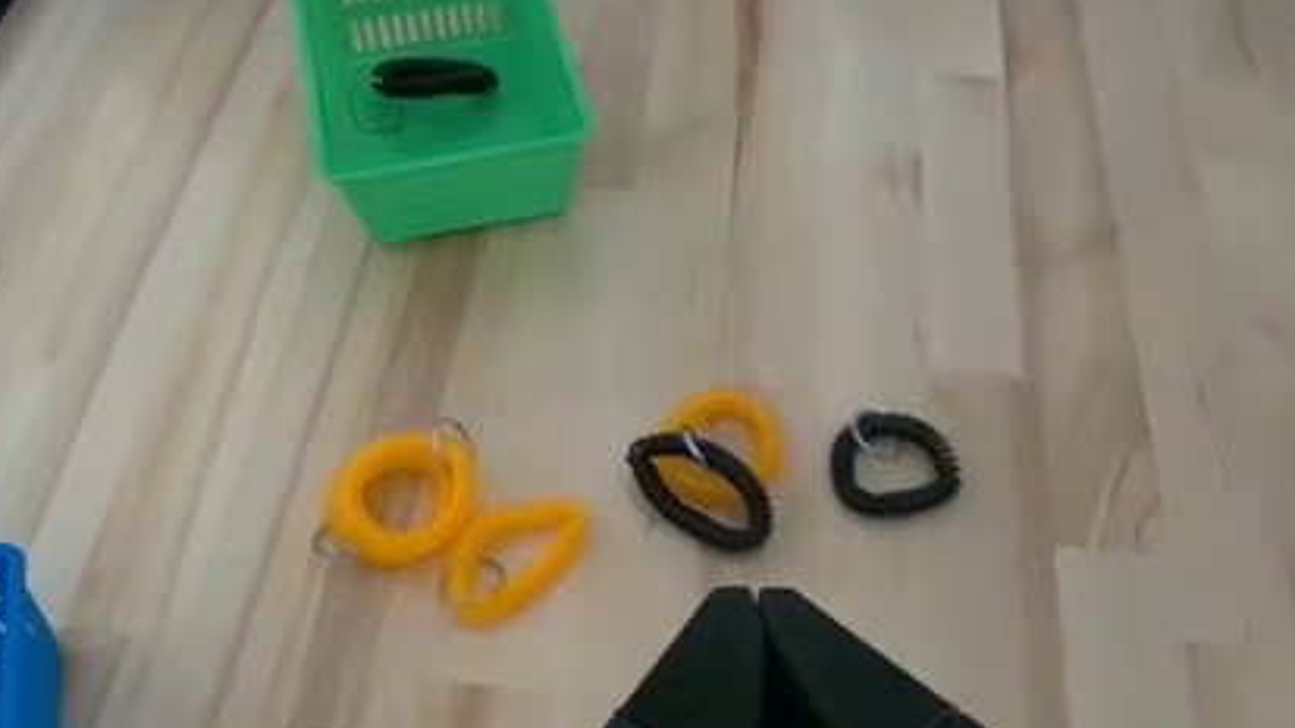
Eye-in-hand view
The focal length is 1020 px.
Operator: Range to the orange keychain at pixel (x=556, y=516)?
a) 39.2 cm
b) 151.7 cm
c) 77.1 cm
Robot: a
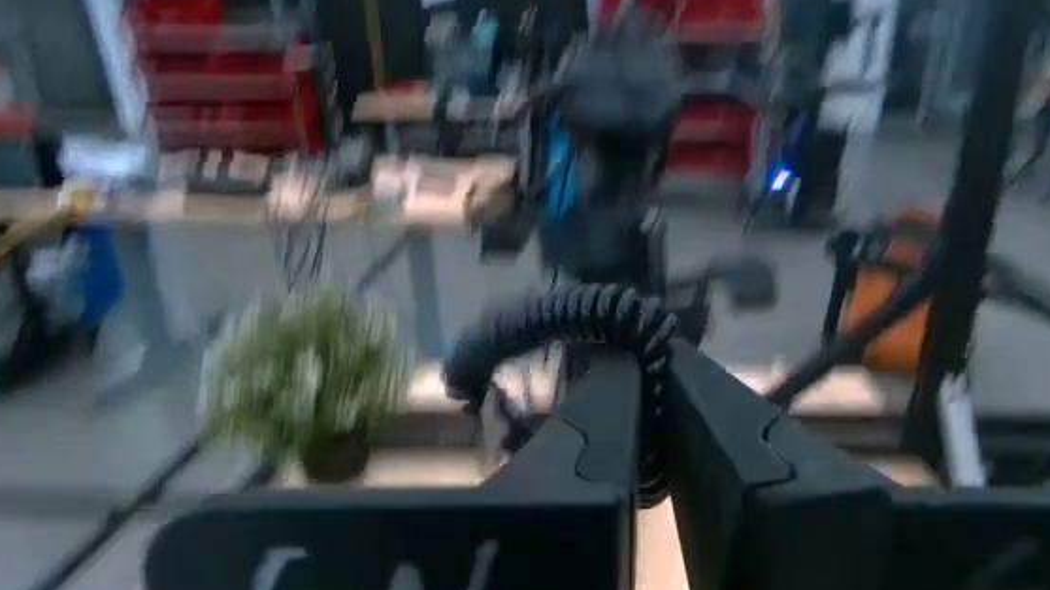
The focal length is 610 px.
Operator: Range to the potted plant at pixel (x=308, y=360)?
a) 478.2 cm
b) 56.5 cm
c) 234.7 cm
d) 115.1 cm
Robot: b
